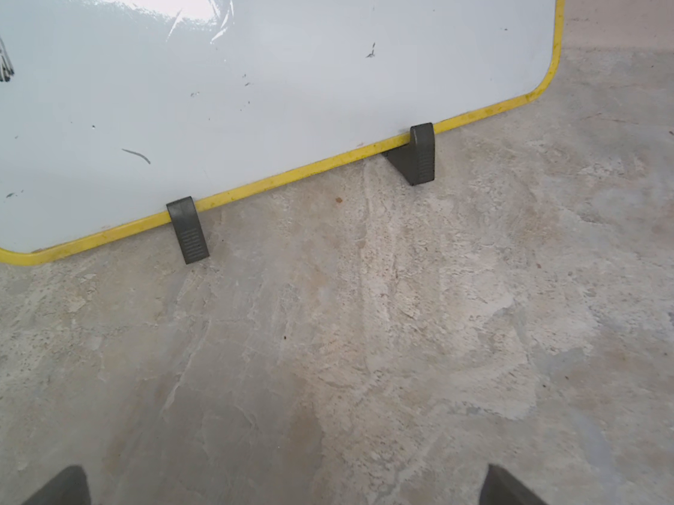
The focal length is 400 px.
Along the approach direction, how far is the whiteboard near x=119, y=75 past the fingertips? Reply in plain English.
Roughly 4.9 inches.
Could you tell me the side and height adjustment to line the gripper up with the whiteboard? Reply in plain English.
2.8 inches to the left and 2.8 inches up should do it.
